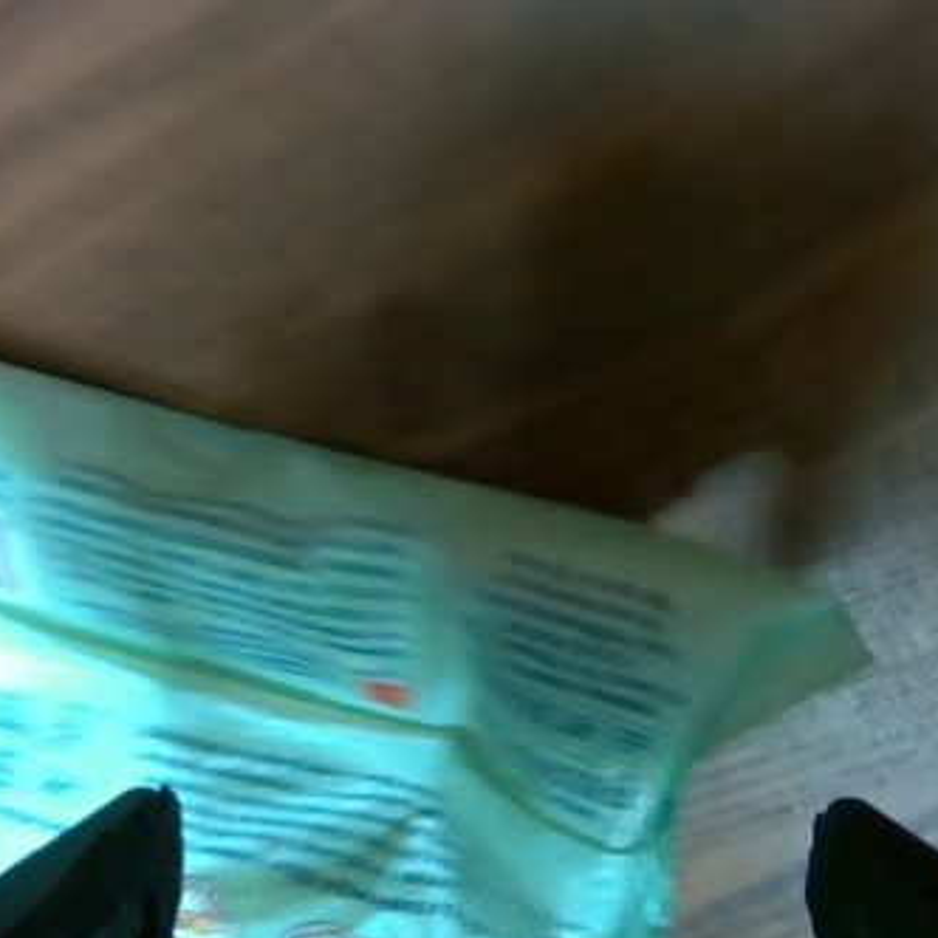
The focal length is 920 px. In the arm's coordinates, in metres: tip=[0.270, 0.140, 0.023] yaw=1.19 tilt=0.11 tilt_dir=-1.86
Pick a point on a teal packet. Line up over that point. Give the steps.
Teal packet: pixel (419, 668)
Going straight down, the gripper lands at: (530, 663)
Error right in the image ≈ -0.011 m
Error up in the image ≈ 0.012 m
Image right, in the arm's axes = (cos(yaw), sin(yaw)) = (cos(1.19), sin(1.19)) = (0.372, 0.928)
Image up, in the arm's axes = (-sin(yaw), cos(yaw)) = (-0.928, 0.372)
Move = error right * image right + error up * image up = -0.011 * (0.372, 0.928) + 0.012 * (-0.928, 0.372) = (-0.015, -0.006) m
Goal = tip + move = (0.270, 0.140) + (-0.015, -0.006) = (0.255, 0.134) m
Distance to move = sqrt((-0.015)^2 + (-0.006)^2) = 0.016 m
Lined up to begin with (within 0.02 m)? 0.016 < 0.02, so yes
